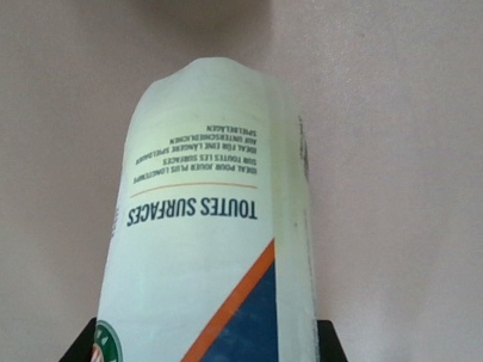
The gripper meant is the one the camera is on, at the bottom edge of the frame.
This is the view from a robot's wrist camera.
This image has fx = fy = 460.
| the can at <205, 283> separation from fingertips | 5.6 centimetres. |
